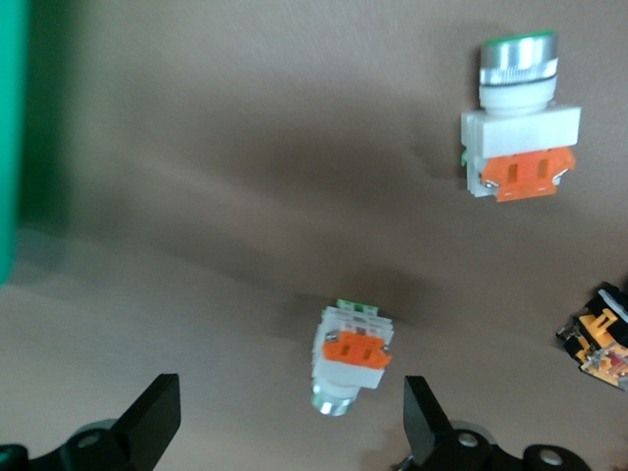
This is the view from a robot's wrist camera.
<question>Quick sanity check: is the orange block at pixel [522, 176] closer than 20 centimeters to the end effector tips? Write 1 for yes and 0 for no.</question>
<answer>1</answer>
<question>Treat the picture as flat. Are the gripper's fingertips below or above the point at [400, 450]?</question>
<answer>above</answer>
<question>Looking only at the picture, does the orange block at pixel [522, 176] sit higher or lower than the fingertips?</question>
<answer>higher</answer>
